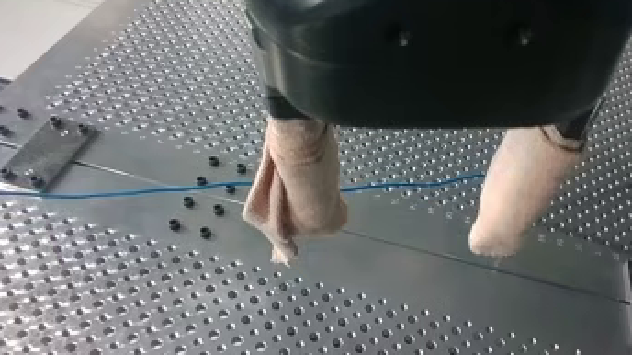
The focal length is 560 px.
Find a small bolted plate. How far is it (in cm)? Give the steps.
Pixel: (28, 173)
Edge pixels: (13, 189), (78, 123)
Size in pixels = √((78 - 13)² + (189 - 123)²) = 93 px
Physical size ≈ 9.6 cm
Depth = focal length · physical size / size in pixels = 560 · 9.6 / 93 = 57.8 cm
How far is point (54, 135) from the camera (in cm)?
58.0
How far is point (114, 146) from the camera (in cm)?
58.8
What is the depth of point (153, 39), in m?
0.72
